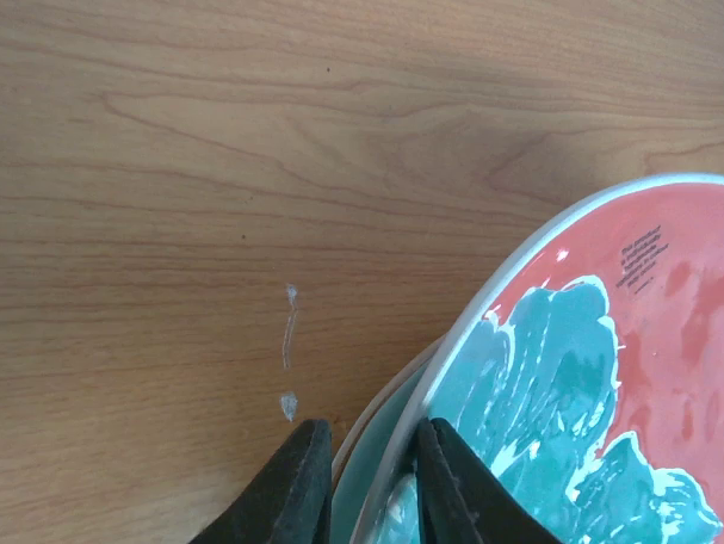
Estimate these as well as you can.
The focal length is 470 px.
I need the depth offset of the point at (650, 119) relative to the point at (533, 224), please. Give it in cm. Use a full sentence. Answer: Relative to the camera, the point at (650, 119) is deeper than the point at (533, 224) by 4.7 cm.
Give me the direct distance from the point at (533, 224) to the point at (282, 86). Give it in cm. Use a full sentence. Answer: The 3D distance between the point at (533, 224) and the point at (282, 86) comes to 11.6 cm.
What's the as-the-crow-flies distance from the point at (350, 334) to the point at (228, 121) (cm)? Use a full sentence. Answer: The vector from the point at (350, 334) to the point at (228, 121) has a length of 7.7 cm.
